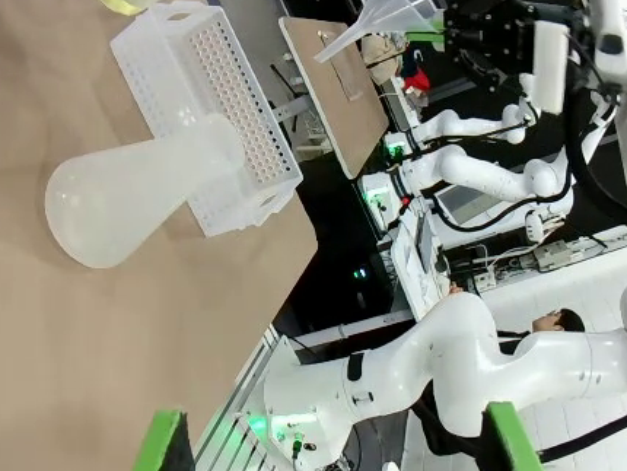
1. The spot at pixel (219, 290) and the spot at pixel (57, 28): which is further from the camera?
the spot at pixel (219, 290)
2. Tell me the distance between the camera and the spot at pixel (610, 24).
0.380m
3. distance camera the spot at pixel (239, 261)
0.690m
